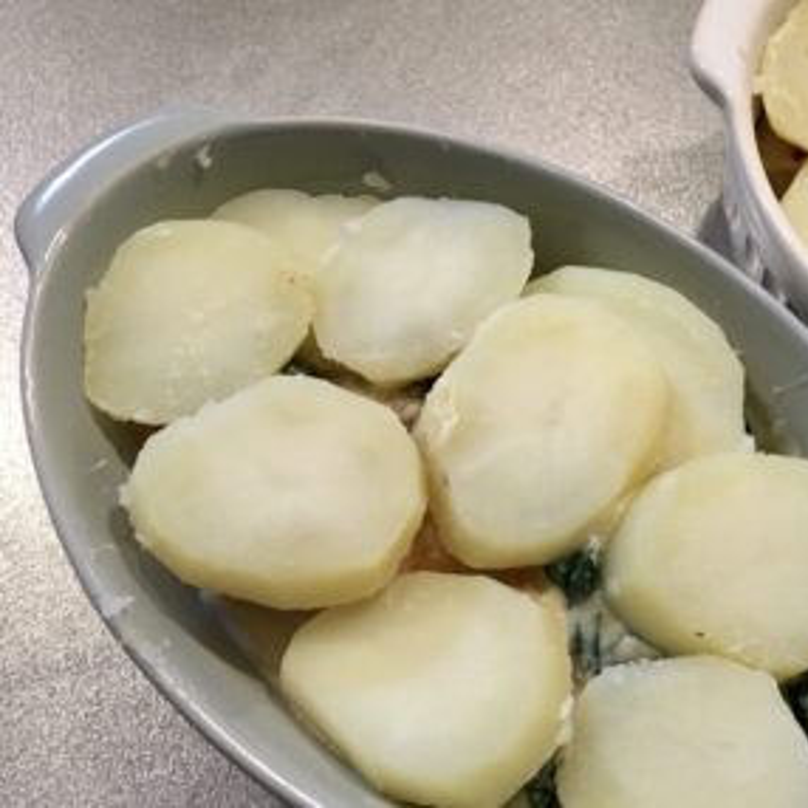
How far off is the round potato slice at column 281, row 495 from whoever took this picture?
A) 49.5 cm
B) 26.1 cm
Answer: A)
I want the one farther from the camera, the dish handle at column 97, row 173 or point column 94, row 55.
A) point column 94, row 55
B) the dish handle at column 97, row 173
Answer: A)
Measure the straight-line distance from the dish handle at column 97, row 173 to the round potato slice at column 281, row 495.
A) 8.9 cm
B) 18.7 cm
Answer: A)
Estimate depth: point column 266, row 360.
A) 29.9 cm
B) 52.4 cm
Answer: B)
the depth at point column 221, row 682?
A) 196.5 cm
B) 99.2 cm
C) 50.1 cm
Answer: C)
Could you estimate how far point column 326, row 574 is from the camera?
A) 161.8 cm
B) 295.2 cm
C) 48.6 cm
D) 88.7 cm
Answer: C)
